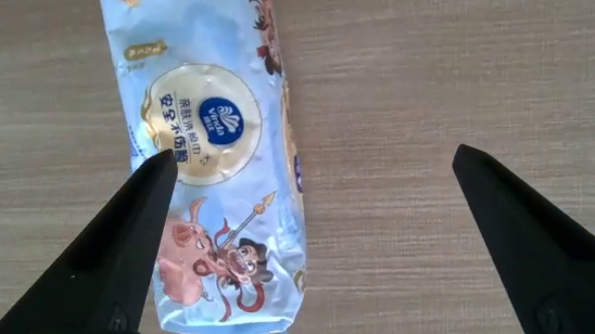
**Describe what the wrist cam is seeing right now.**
A light blue soft plastic pack with a round cream label and cartoon artwork lies on a brown wood-grain surface, left of center. Two black gripper fingers come in from the left and right edges, and the left one overlaps the view of the pack. The surface on the right is otherwise clear.

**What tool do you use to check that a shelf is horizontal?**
a spirit level

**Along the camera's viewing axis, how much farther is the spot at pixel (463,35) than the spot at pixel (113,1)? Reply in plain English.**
The spot at pixel (463,35) is 3.6 in farther back.

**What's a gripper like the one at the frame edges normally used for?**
grasping and holding objects

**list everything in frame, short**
light blue Vinda pack, two black gripper fingers, wood-grain surface

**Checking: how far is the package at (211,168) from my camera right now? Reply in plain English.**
Looks like 5.9 in.

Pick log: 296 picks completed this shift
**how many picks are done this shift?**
296 picks

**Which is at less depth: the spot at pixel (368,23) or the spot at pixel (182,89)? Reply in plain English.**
The spot at pixel (182,89), I think.

